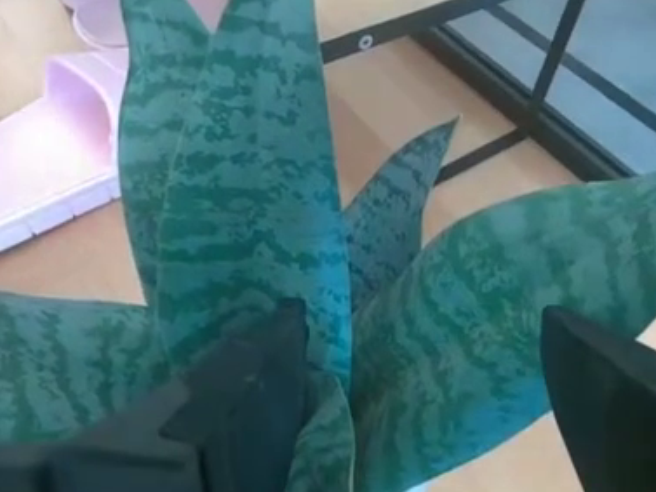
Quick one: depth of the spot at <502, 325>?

11.8 cm

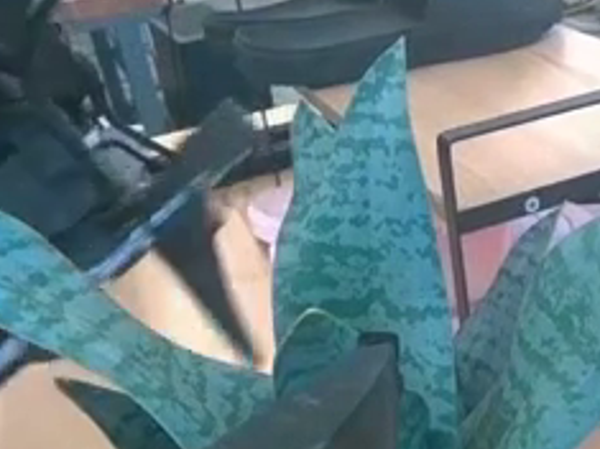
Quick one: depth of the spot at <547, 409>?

18.3 cm

